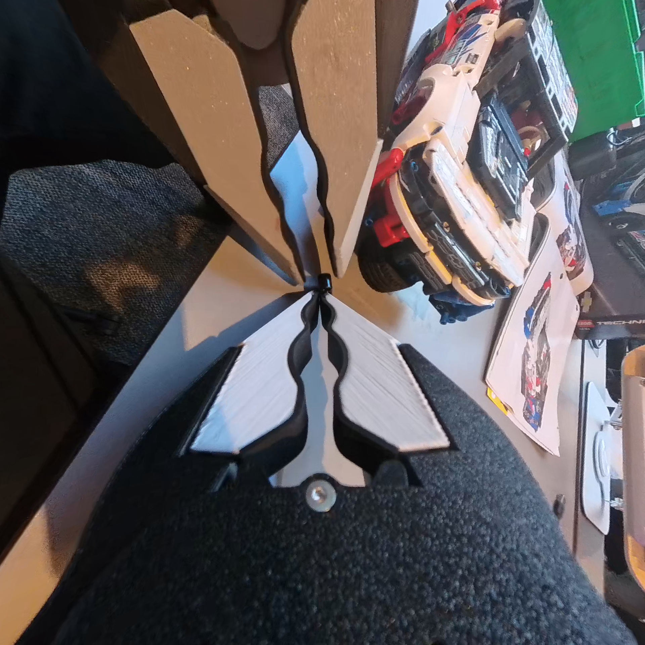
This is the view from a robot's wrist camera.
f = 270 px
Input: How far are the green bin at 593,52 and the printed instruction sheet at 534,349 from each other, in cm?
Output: Roughly 48.0 cm
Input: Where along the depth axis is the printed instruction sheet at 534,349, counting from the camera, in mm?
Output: Roughly 342 mm
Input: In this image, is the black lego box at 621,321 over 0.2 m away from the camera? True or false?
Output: True
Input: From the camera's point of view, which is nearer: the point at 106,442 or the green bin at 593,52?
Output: The point at 106,442
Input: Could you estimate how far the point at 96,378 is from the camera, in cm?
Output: Roughly 20.5 cm
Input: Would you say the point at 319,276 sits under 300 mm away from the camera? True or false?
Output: True
